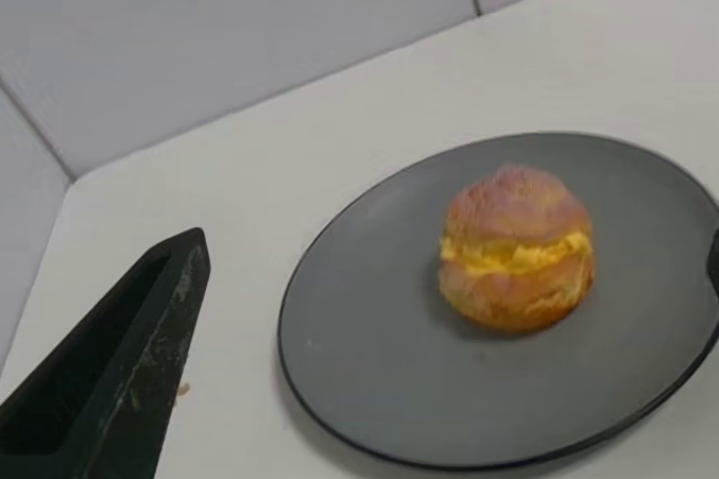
Would the pastry go between two walls 40 mm apart?
Answer: Nope.
What's the camera's distance to the plate? Measure in mm.
Answer: Approx. 324 mm.
What depth would a depth sensor at the camera report for the pastry? Measure in mm.
Answer: Approx. 290 mm.
